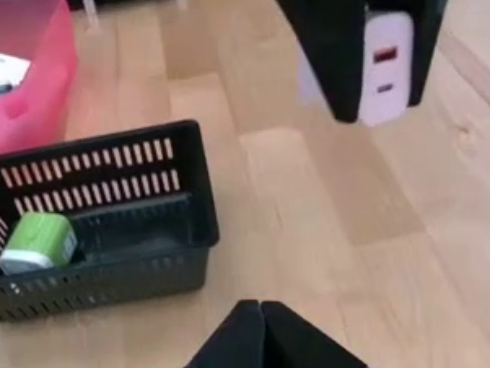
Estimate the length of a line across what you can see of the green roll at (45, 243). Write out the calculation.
Actual span: about 4.2 cm
Edges: (5, 243), (77, 243)
Apparent span = 77 - 5 = 72 px
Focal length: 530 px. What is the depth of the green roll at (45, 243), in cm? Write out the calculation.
Distance from the camera = focal length * actual span / apparent span = 530 * 4.2 / 72 = 30.9 cm
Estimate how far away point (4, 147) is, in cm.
41.0
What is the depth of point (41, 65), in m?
0.42
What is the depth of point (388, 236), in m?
0.32
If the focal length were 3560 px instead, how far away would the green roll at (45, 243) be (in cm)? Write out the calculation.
Distance from the camera = focal length * actual span / apparent span = 3560 * 4.2 / 72 = 207.7 cm
